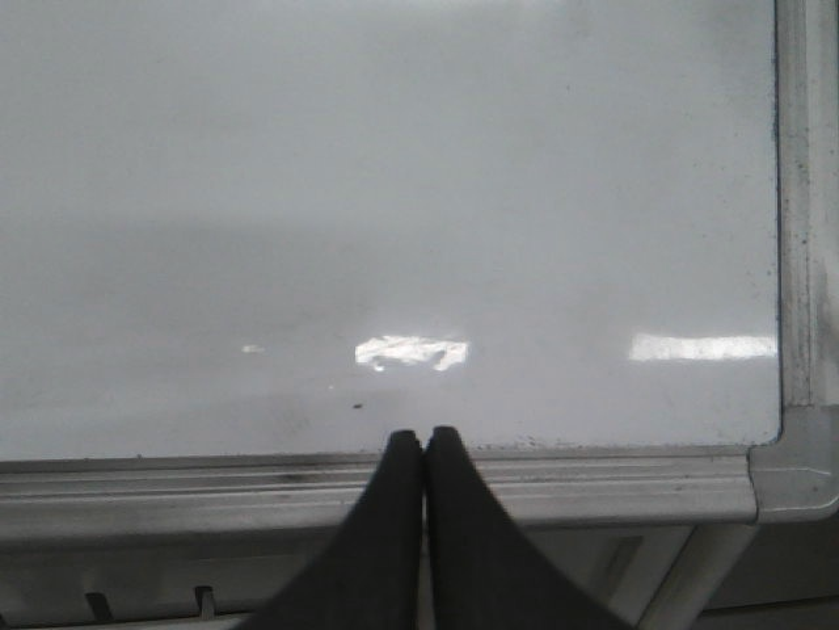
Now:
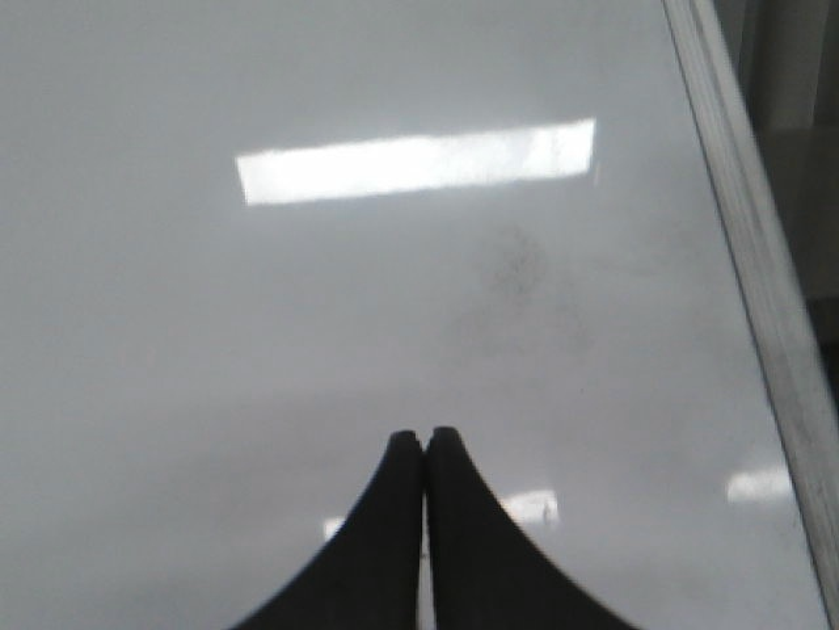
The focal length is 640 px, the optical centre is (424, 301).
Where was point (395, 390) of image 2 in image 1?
[334, 47]
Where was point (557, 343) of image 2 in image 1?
[547, 22]
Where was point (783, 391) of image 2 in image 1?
[793, 123]
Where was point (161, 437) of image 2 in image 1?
[10, 53]
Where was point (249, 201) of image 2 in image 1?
out of view
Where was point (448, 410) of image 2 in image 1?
[400, 84]
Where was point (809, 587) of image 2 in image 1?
[771, 335]
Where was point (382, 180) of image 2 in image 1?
out of view
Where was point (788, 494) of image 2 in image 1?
[771, 237]
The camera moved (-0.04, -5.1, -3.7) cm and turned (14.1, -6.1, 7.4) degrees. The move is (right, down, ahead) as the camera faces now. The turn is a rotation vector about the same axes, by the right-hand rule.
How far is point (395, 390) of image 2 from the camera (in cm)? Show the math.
Same point in image 1: (334, 47)
Lens distortion: small
With the camera's turn undone = (334, 47) rotated by (-14.1, 6.1, -7.4) degrees = (386, 226)
Parallax in y = 226 - 390 = -164 px
Pixels from centre = 226 - 301 = -75 px
Depth = (focal length × move down - pixels from centre × move ahead) / parallax = (640 × (-5.1) - (-75) × (-3.7)) / (-164) = (-3264 - 277.5) / (-164) = -3541.5 / (-164) = 21.6 cm
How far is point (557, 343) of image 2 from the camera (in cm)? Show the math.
Same point in image 1: (547, 22)
Lens distortion: small
With the camera's turn undone = (547, 22) rotated by (-14.1, 6.1, -7.4) degrees = (582, 173)
Parallax in y = 173 - 343 = -170 px
Pixels from centre = 173 - 301 = -128 px
Depth = (focal length × move down - pixels from centre × move ahead) / parallax = (640 × (-5.1) - (-128) × (-3.7)) / (-170) = (-3264 - 473.6) / (-170) = -3737.6 / (-170) = 22.0 cm
